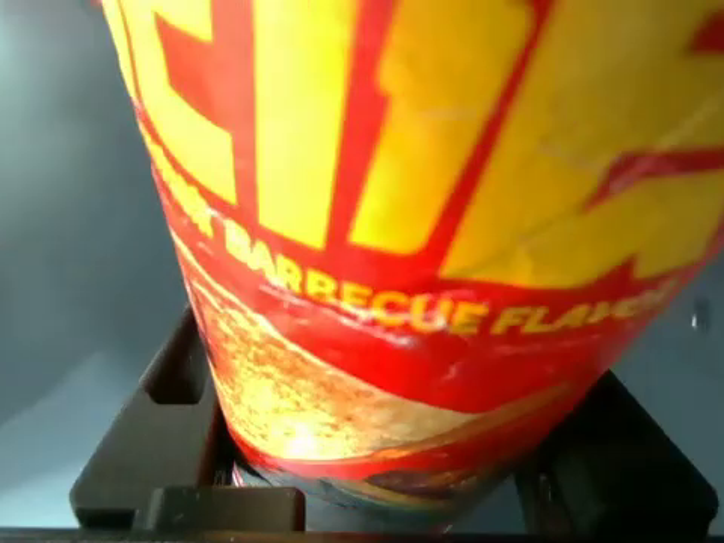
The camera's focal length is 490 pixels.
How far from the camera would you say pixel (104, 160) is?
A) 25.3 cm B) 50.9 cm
A) 25.3 cm
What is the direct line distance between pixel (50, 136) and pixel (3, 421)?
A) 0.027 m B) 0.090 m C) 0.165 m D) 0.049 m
C) 0.165 m
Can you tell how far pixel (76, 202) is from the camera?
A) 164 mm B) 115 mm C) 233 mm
C) 233 mm
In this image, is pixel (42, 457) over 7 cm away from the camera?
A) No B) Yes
B) Yes
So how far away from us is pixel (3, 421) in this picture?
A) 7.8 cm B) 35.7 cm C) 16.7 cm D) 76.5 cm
C) 16.7 cm
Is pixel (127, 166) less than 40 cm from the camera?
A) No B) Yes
B) Yes
